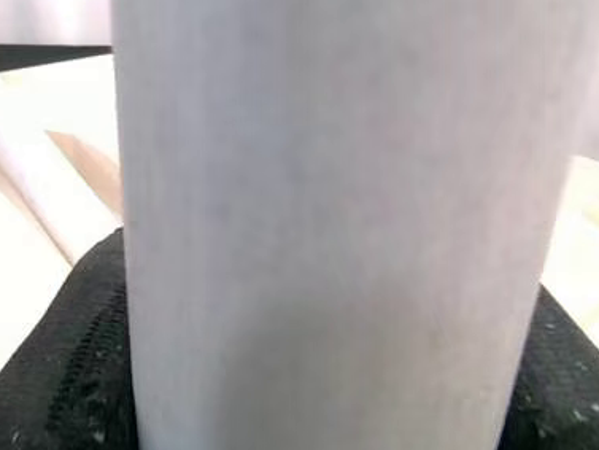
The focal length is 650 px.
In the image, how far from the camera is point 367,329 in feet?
0.175

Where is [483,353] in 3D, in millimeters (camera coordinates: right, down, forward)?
(15, 11, 57)

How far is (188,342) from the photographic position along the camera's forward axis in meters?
0.056

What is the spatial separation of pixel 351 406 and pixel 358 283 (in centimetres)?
1.0

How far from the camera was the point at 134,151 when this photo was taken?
0.179ft

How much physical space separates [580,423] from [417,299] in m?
0.021

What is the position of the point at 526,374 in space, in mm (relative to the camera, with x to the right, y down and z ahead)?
(21, 14, 65)

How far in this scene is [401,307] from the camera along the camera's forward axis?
2.11 inches

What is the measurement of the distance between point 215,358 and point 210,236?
0.41 inches

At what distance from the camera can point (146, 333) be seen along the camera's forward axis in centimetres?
5.8

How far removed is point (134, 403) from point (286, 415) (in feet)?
0.056

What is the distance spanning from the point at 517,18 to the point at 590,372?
0.113 ft

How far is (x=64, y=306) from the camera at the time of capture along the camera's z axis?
2.70 inches

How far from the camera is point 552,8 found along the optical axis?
56mm

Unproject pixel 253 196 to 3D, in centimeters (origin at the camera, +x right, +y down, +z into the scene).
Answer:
(-0.4, -0.2, 5.2)

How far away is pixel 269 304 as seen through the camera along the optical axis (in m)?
0.053

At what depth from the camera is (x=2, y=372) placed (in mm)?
61
